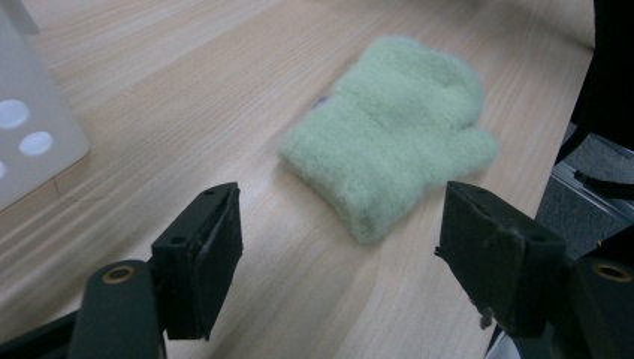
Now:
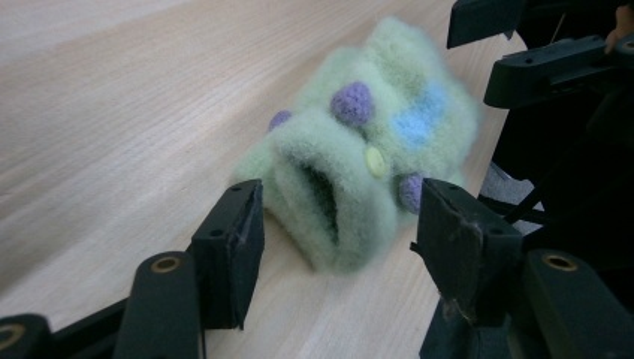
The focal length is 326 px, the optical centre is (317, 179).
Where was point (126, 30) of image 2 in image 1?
[182, 62]
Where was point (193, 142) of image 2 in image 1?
[242, 142]
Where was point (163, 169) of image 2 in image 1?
[218, 167]
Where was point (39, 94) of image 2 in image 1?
[124, 122]
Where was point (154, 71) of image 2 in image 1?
[206, 89]
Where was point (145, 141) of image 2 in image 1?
[202, 146]
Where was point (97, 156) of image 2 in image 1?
[167, 162]
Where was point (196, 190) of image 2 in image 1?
[247, 181]
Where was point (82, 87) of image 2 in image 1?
[153, 111]
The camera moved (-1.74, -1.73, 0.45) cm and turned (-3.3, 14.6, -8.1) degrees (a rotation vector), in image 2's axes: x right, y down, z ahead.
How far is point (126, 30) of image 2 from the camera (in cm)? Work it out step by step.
In image 1: (182, 62)
Lens distortion: small
With the camera's turn undone = (182, 62) rotated by (3.3, -14.6, 8.1) degrees = (89, -7)
Parallax in x = 89 - 126 = -37 px
Pixels from centre = 89 - 317 = -228 px
Depth = (focal length · move right - pixels from centre · move ahead) / parallax = (326 · (-1.74) - (-228) · 0.45) / (-37) = (-567.24 - (-102.6)) / (-37) = -464.64 / (-37) = 12.6 cm
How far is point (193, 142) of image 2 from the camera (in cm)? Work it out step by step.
In image 1: (242, 142)
Lens distortion: small
With the camera's turn undone = (242, 142) rotated by (3.3, -14.6, 8.1) degrees = (154, 101)
Parallax in y = 101 - 142 = -41 px
Pixels from centre = 101 - 179 = -78 px
Depth = (focal length · move down - pixels from centre · move ahead) / parallax = (326 · (-1.73) - (-78) · 0.45) / (-41) = (-563.98 - (-35.1)) / (-41) = -528.88 / (-41) = 12.9 cm
